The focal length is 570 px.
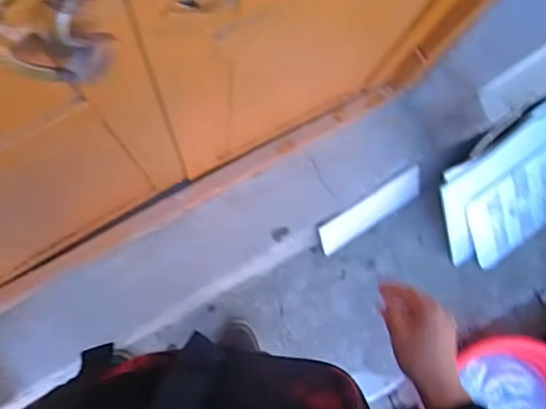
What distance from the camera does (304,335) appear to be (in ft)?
4.707

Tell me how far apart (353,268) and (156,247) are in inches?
20.04

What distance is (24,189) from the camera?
108.3cm

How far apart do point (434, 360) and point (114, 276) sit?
2.907 feet

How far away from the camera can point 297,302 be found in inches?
56.93

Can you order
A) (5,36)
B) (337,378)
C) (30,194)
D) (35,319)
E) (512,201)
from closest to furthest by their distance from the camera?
1. (5,36)
2. (337,378)
3. (30,194)
4. (35,319)
5. (512,201)

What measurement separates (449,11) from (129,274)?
839mm

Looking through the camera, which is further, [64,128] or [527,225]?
[527,225]

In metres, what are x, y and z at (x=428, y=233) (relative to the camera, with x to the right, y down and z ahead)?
(0.405, 0.079, 1.467)

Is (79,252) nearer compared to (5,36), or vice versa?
(5,36)

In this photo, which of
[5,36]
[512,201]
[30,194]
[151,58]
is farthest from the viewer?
[512,201]

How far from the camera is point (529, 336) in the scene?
4.739ft

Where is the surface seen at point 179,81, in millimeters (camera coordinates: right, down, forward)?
(-104, -135, 656)

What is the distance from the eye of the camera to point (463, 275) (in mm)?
1461

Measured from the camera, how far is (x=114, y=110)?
63.9 centimetres

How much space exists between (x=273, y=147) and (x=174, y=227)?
28.9cm

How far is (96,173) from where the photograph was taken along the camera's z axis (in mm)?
1123

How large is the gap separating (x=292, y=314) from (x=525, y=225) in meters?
0.663

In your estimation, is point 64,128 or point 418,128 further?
point 418,128

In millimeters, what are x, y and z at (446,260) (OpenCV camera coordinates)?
(452, 148, 1460)

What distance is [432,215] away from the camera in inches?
57.32

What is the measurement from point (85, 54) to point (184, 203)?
2.862 feet

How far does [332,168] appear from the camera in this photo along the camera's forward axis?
1350 mm
